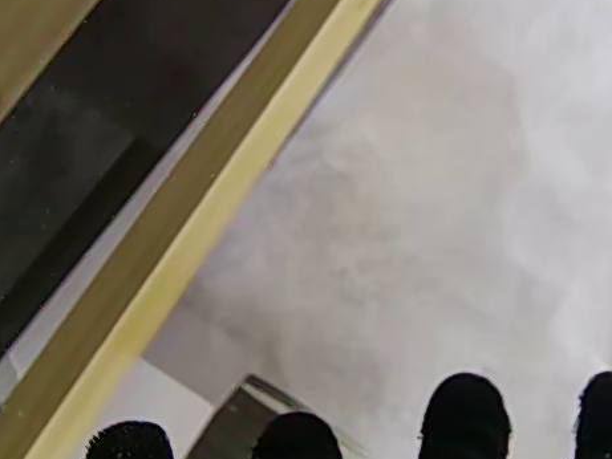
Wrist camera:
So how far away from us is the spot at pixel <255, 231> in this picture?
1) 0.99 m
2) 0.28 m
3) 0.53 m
3) 0.53 m
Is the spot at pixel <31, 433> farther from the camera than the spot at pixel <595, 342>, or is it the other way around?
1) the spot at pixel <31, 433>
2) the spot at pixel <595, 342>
2) the spot at pixel <595, 342>
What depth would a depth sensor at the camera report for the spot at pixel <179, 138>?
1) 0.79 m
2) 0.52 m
2) 0.52 m
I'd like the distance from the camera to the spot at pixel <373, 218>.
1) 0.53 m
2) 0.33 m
1) 0.53 m
